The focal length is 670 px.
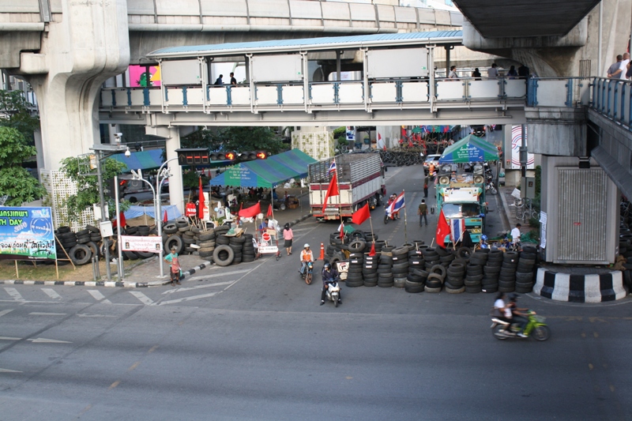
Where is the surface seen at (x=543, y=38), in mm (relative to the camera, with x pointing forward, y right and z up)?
(20562, 6947, 5250)

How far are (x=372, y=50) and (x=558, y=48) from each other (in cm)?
902

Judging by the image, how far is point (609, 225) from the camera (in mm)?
21016

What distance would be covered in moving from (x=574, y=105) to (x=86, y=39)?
2019cm

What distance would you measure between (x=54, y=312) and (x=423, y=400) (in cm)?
1282

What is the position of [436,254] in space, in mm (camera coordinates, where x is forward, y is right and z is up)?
(21953, 3921, -1440)

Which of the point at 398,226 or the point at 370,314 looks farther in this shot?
the point at 398,226

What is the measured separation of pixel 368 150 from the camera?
5672 centimetres

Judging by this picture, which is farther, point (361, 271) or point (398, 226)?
point (398, 226)

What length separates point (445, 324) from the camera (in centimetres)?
1770

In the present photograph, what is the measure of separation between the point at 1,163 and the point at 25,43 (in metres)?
5.95

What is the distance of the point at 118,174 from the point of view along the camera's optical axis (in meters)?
29.4

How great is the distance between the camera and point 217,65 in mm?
69812

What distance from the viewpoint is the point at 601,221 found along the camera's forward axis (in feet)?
69.1

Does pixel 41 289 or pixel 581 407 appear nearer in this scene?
pixel 581 407

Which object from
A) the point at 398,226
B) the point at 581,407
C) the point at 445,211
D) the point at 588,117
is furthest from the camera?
the point at 398,226

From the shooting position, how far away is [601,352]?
1493 centimetres

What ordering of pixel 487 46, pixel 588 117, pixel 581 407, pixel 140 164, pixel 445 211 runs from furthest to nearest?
pixel 140 164 > pixel 445 211 > pixel 487 46 > pixel 588 117 > pixel 581 407

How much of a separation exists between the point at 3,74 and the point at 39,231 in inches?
1203

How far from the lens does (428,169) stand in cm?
4797

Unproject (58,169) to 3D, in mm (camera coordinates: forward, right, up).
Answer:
(31359, -11991, 1910)

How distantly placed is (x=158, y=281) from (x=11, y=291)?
5195 millimetres

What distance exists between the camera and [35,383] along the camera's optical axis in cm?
1500
